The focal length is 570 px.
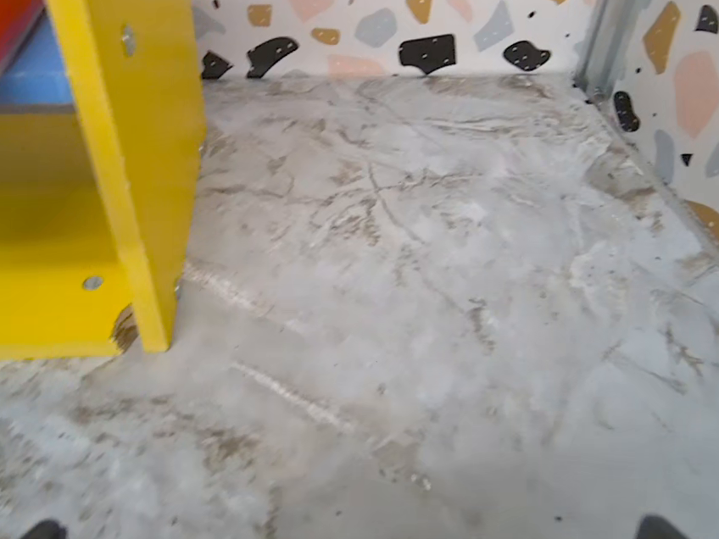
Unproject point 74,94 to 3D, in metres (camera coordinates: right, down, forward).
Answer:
(-0.100, -0.058, 0.195)

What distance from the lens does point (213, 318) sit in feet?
1.002

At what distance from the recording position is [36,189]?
0.346m

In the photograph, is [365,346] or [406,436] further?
[365,346]

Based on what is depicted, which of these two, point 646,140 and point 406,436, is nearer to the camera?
point 406,436

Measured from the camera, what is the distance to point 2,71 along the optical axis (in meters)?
0.188

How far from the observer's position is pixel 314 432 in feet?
0.865

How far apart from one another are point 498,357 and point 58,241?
0.248 metres

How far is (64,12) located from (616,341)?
0.292 m

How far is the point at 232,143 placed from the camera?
1.364 feet

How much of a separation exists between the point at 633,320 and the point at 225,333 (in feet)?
0.731

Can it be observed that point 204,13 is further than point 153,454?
Yes

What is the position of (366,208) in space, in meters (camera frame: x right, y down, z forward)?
(0.004, -0.039, 0.374)

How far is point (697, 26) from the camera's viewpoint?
445 millimetres

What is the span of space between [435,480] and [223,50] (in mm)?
400

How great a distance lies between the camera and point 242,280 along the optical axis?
0.324 metres

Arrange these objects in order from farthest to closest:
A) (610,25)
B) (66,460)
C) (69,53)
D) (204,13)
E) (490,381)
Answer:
(610,25), (204,13), (490,381), (66,460), (69,53)

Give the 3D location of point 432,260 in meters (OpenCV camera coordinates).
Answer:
(0.044, -0.006, 0.345)

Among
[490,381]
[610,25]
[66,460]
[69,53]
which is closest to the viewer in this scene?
[69,53]

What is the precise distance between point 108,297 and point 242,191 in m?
0.116

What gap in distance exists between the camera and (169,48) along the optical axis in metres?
0.292

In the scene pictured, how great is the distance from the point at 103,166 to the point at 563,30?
0.471m

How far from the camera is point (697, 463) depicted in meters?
0.266
